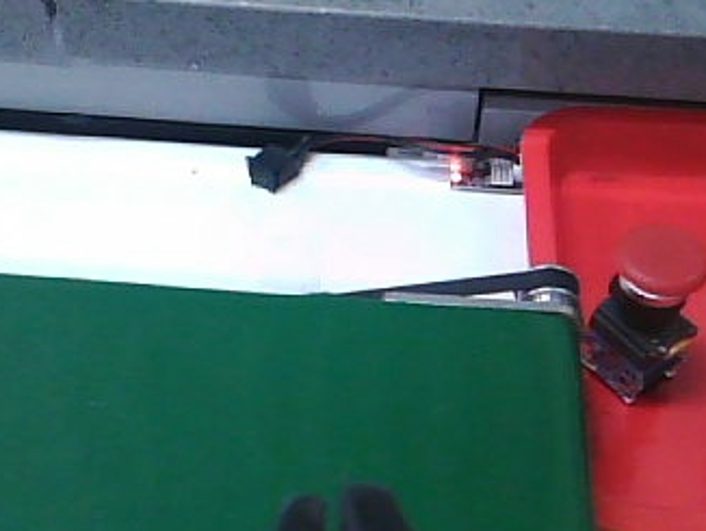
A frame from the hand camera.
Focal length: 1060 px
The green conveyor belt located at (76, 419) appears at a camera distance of 0.383 m.
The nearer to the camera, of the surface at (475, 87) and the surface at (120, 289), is the surface at (120, 289).
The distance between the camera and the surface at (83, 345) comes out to 0.407 m.
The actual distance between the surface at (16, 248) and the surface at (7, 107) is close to 0.107 m.
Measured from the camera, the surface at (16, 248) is 0.543 m away.
